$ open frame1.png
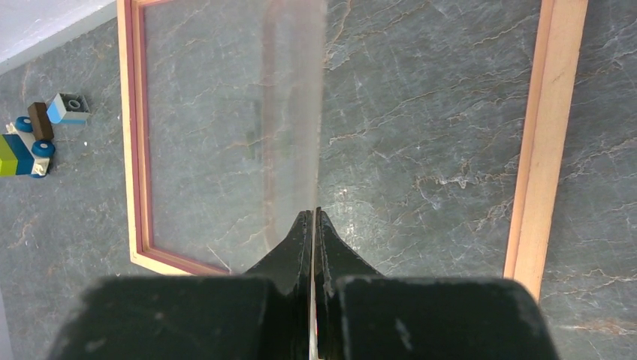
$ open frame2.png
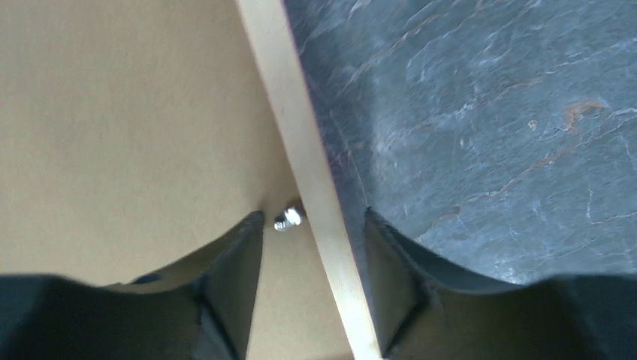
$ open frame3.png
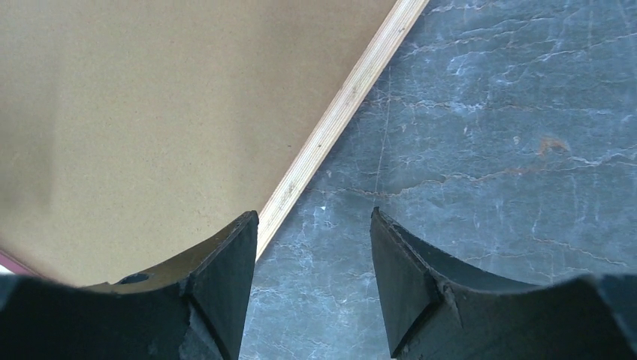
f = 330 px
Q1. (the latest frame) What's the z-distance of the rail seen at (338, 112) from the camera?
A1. 0.208 m.

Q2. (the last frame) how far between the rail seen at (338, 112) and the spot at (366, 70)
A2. 0.032 m.

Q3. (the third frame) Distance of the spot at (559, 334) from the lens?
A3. 0.038 m.

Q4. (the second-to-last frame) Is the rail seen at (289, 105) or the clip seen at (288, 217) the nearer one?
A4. The rail.

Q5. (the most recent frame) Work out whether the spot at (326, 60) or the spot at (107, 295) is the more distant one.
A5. The spot at (326, 60).

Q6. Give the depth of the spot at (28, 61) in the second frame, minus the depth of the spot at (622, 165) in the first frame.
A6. -0.055 m.

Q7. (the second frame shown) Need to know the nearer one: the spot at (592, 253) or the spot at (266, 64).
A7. The spot at (266, 64).

